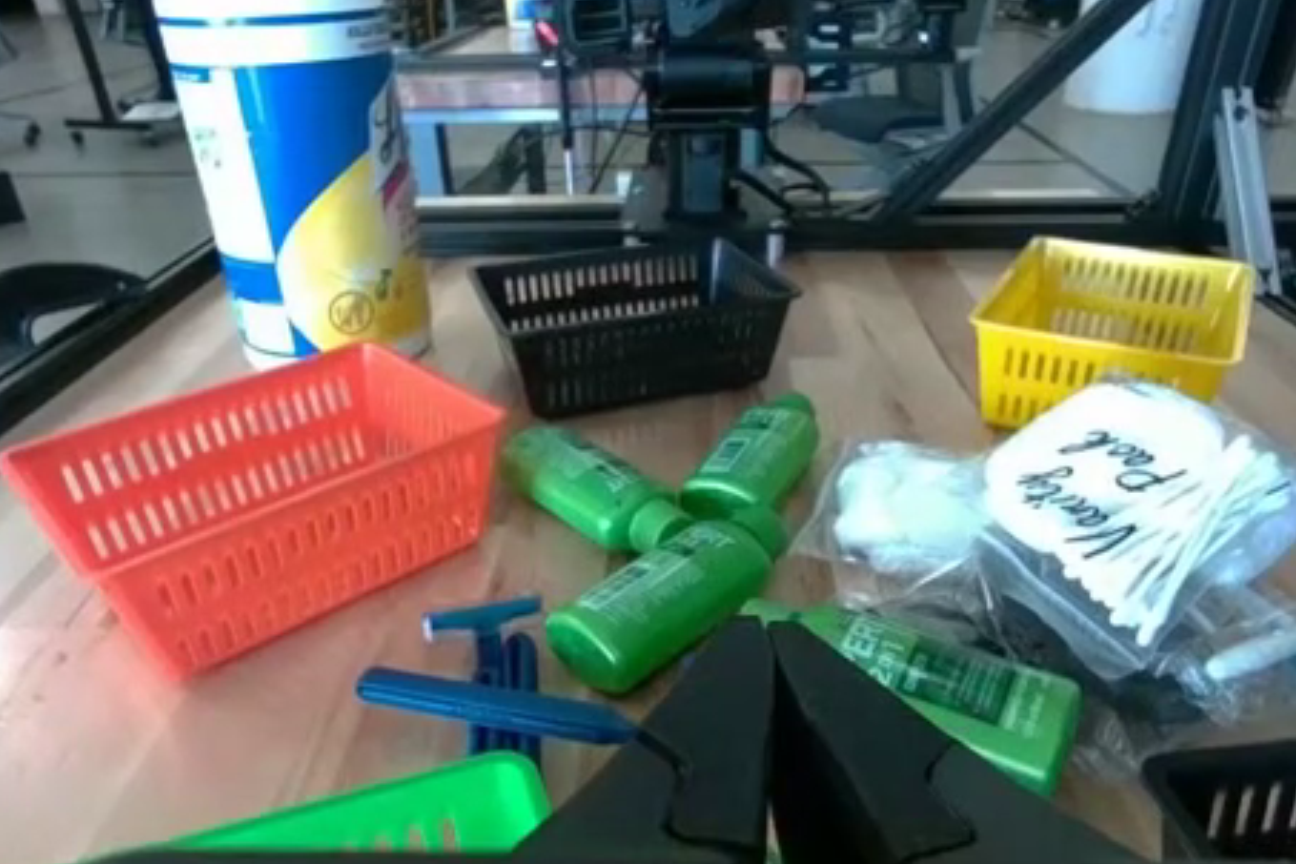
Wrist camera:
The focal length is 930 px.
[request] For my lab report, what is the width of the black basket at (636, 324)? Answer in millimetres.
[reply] 144 millimetres
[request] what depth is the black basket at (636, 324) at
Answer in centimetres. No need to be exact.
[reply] 46 centimetres
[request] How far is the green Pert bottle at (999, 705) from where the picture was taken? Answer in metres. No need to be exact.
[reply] 0.26 metres
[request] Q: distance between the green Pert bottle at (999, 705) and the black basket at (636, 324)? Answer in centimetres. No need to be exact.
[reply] 27 centimetres
